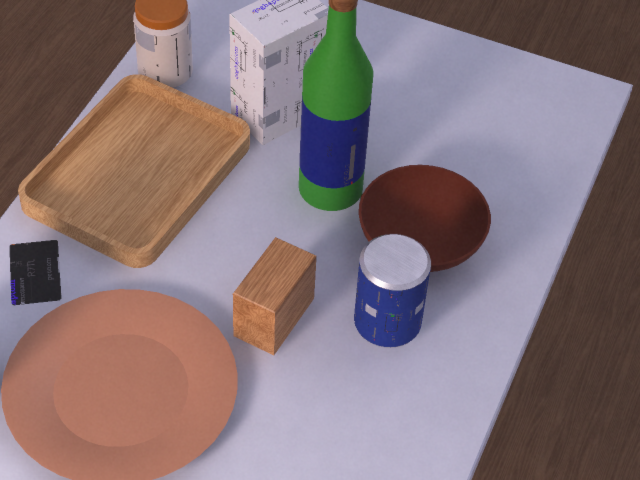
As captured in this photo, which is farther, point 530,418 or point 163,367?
point 530,418

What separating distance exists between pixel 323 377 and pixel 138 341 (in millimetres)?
201

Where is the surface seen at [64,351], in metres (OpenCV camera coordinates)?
(-0.270, 0.118, 1.496)

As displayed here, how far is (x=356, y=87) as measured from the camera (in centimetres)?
150.0

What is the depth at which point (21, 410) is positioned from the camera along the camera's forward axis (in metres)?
1.44

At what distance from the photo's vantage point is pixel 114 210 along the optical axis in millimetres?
1627

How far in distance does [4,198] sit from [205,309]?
1.02 m

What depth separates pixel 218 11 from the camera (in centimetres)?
185.4

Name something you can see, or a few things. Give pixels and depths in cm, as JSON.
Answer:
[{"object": "box", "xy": [272, 62], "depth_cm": 160.9}, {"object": "tray", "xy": [135, 170], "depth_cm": 166.7}]

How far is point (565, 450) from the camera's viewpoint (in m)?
2.18

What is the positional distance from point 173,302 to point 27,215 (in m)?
0.22

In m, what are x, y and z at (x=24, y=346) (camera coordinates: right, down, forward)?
(-0.311, 0.112, 1.488)

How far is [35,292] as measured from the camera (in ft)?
5.09

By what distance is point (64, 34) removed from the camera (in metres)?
2.73

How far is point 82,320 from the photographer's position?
1.52 metres

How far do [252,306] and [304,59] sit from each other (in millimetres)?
336

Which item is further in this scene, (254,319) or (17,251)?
(17,251)

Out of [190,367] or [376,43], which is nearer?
[190,367]
